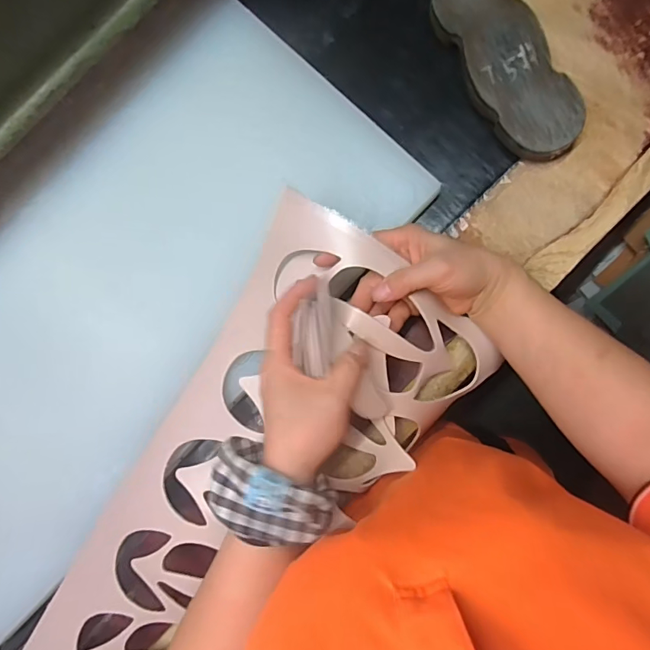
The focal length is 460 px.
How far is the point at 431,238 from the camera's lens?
1.186 ft

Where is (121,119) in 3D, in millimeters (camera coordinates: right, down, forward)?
(-191, -194, 442)

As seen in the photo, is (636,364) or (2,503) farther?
(2,503)

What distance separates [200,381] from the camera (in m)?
0.416

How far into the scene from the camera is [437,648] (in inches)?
7.91

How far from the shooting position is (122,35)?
39.8 centimetres

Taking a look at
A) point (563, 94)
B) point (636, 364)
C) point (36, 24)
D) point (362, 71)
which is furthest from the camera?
point (362, 71)

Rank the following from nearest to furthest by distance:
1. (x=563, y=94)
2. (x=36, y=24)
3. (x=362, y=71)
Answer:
(x=36, y=24) < (x=563, y=94) < (x=362, y=71)

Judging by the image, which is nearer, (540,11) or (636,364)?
(636,364)

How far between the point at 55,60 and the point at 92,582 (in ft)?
1.449

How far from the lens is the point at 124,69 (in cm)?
41.6

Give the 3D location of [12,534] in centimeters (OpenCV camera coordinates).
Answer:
(-31.3, 21.1, 47.3)

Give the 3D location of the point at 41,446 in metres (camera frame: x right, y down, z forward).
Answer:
(-0.293, 0.126, 0.487)

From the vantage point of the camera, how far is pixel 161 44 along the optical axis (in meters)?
0.416

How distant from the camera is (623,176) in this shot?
1.358 ft

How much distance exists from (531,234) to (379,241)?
164 mm

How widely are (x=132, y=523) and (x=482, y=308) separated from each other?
0.355 meters

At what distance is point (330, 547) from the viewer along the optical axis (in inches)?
10.71

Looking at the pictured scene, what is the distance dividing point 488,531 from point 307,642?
0.360ft

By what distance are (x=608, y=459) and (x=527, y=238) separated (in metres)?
0.206

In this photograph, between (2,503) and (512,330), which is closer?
(512,330)

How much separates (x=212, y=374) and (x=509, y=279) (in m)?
0.267

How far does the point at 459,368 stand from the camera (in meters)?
0.404
